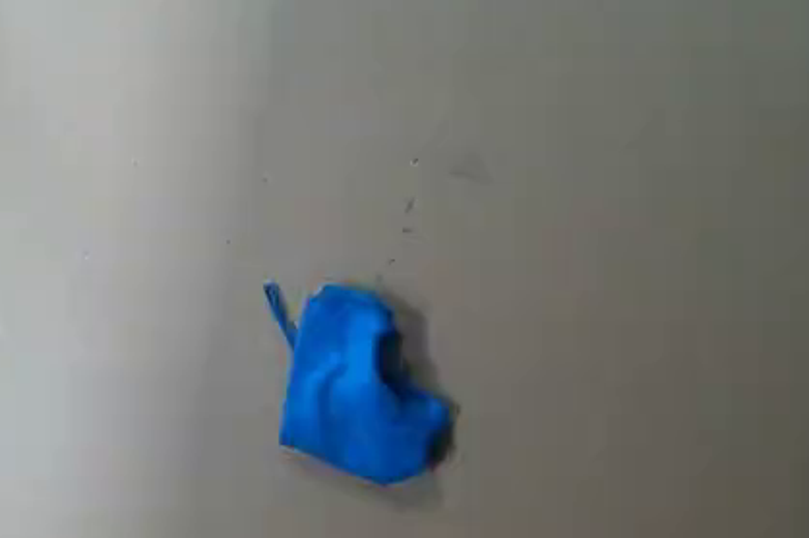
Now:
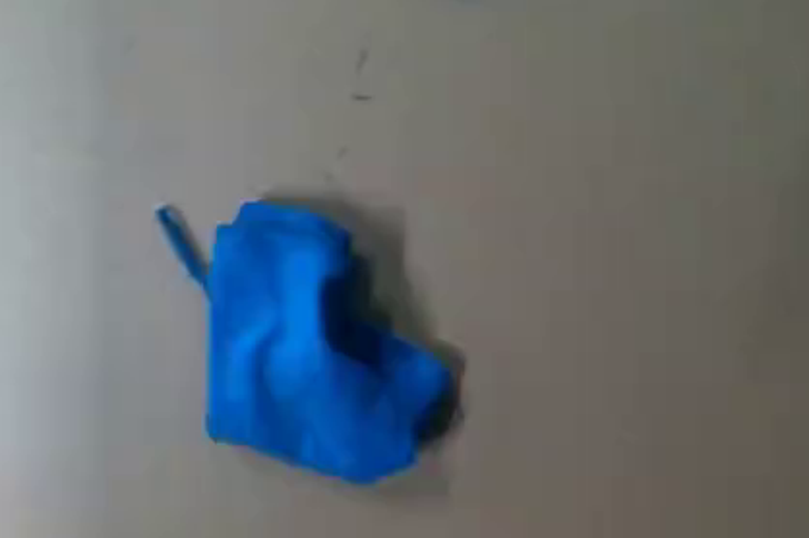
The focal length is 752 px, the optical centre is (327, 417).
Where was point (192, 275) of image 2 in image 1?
[282, 329]
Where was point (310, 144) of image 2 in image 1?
[370, 254]
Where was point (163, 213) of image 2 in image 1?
[268, 287]
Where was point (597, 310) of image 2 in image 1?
[549, 381]
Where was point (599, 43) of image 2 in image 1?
[554, 214]
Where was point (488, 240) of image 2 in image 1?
[480, 328]
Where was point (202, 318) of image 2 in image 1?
[281, 361]
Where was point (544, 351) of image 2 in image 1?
[513, 406]
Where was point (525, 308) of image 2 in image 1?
[502, 375]
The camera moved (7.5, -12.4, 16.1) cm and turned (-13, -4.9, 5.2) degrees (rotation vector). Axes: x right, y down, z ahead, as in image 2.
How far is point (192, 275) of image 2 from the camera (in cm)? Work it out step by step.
In image 1: (282, 329)
Lens distortion: small
Corrected for the turn = (282, 329) rotated by (13, 4.9, -5.2) degrees = (330, 150)
Parallax in x = 330 - 192 = 138 px
Pixels from centre = 330 - 327 = 3 px
Depth = (focal length * move right - pixels from centre * move ahead) / parallax = (752 * 7.5 - 3 * 16.1) / 138 = (5640 - 48.3) / 138 = 5591.7 / 138 = 40.5 cm
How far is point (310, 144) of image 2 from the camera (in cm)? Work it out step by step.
In image 1: (370, 254)
Lens distortion: small
Corrected for the turn = (370, 254) rotated by (13, 4.9, -5.2) degrees = (417, 54)
Parallax in x = 417 - 310 = 107 px
Pixels from centre = 417 - 327 = 90 px
Depth = (focal length * move right - pixels from centre * move ahead) / parallax = (752 * 7.5 - 90 * 16.1) / 107 = (5640 - 1449) / 107 = 4191 / 107 = 39.2 cm
